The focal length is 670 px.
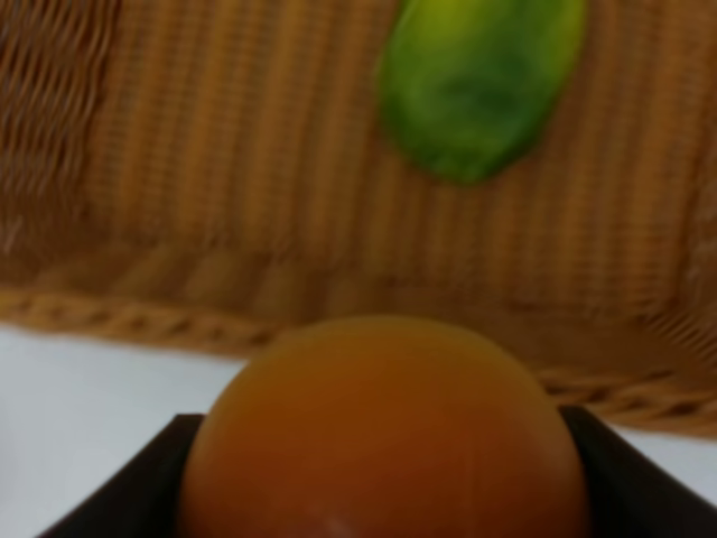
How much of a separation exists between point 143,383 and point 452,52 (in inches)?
6.83

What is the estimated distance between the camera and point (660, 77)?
282 mm

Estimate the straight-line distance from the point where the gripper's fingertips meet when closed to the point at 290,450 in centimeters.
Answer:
3.7

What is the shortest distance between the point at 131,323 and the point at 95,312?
12 mm

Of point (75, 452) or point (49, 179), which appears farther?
point (49, 179)

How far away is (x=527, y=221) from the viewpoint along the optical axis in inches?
10.58

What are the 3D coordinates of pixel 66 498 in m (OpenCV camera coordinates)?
(-0.040, 0.031, 0.095)

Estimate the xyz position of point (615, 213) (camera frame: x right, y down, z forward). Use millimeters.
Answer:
(103, -24, 271)

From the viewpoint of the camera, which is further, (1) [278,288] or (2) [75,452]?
(1) [278,288]

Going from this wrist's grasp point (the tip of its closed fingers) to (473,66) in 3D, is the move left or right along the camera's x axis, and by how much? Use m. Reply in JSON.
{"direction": "right", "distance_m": 0.032}

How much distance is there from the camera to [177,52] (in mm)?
273

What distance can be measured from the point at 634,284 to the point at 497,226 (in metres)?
0.057

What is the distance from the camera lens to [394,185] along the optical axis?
269 mm

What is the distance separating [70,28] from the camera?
0.253 metres

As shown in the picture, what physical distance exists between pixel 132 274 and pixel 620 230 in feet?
0.609

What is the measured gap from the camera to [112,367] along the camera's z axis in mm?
275

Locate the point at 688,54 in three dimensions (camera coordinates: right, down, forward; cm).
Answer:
(13.7, -9.0, 28.1)

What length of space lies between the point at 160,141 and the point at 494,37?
0.442 feet

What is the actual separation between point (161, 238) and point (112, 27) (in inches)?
3.37

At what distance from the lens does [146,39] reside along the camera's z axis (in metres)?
0.272

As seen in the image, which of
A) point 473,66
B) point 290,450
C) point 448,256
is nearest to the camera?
point 290,450

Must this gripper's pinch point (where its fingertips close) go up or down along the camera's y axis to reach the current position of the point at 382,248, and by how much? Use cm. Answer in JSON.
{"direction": "up", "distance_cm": 4.1}

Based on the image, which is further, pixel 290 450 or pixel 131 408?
pixel 131 408

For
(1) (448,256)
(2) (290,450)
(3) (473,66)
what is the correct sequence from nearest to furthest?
(2) (290,450) < (3) (473,66) < (1) (448,256)

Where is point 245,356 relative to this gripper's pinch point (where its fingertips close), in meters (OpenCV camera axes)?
(-0.039, -0.005, 0.088)

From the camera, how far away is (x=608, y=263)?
268 millimetres

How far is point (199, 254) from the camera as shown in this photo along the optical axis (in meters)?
0.256
